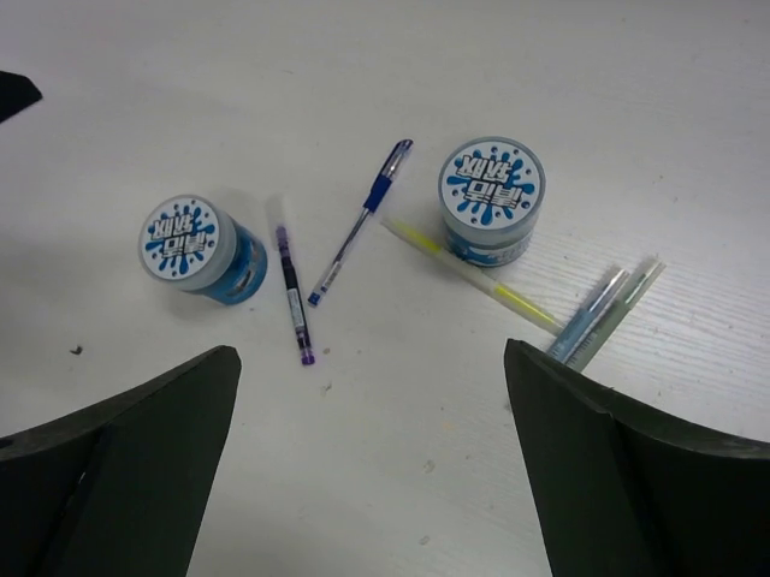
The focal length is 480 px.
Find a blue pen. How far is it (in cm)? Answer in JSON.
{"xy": [402, 149], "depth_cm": 37.4}
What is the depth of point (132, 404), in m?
0.094
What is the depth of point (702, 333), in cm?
30.7
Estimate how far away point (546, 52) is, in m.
0.377
